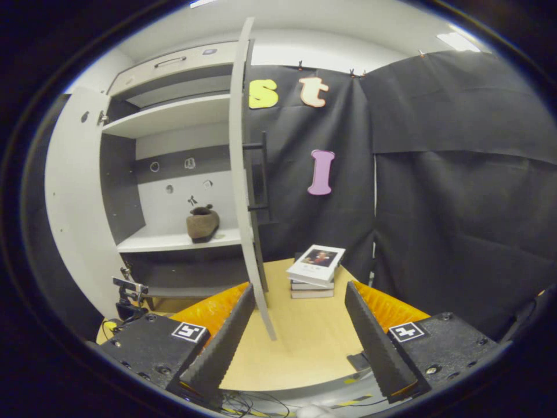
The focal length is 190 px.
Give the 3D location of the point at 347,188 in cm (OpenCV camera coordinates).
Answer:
(42.8, -14.9, 109.9)

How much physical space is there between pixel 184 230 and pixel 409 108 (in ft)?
4.084

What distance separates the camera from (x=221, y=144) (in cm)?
70.5

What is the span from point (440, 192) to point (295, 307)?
845mm

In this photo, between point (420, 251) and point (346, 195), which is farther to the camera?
point (346, 195)

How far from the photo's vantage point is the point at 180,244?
49.4 centimetres

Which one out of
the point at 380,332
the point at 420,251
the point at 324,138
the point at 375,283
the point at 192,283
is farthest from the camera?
the point at 375,283

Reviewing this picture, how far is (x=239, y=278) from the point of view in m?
0.596

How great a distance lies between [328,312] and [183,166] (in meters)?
0.849

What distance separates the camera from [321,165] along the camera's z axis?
1048 millimetres

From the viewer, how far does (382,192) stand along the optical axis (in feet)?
3.439

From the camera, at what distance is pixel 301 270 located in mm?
720

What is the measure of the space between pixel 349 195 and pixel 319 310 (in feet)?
2.675

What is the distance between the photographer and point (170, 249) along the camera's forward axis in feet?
1.582

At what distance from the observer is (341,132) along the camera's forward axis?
103.2 cm

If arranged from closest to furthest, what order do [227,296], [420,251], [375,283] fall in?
1. [227,296]
2. [420,251]
3. [375,283]

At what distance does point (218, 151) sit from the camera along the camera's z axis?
2.326 feet

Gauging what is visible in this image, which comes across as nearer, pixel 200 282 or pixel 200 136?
pixel 200 282

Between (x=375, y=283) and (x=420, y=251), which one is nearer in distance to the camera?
(x=420, y=251)

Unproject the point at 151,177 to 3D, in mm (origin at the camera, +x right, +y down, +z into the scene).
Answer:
(-564, -156, 665)

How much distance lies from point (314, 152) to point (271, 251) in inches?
28.18

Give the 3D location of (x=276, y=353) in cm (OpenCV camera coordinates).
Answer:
(-2.1, 45.9, 37.2)

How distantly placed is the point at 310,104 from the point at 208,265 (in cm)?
113.5
